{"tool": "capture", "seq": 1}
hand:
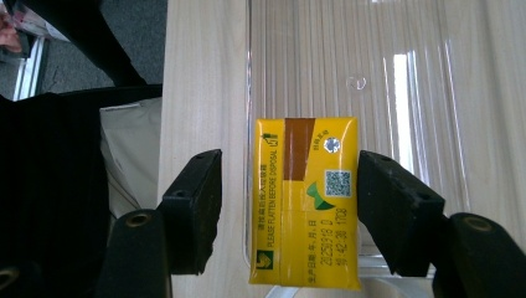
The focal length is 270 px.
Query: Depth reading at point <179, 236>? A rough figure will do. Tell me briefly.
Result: 7 cm.
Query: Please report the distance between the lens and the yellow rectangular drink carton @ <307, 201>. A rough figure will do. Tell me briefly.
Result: About 10 cm.
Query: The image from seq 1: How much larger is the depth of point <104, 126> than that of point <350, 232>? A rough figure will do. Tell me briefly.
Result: Around 24 cm deeper.
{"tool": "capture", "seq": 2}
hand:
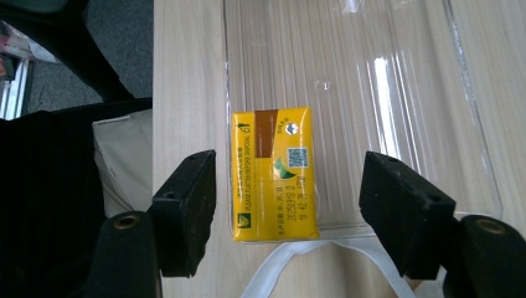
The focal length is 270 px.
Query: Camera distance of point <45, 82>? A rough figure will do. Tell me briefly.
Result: Estimated at 104 cm.
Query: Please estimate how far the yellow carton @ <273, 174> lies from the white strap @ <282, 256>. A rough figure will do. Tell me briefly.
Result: approx 12 cm
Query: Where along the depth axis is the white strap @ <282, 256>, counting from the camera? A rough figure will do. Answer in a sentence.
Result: The camera is 22 cm from the white strap @ <282, 256>.
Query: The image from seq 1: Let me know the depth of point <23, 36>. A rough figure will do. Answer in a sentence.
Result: It's about 106 cm away.
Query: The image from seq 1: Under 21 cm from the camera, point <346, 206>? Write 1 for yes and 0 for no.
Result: 1
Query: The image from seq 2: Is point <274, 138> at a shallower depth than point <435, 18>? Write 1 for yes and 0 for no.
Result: 1
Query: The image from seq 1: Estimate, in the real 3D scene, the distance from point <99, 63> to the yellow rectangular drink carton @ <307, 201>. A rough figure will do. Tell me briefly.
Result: Roughly 48 cm.
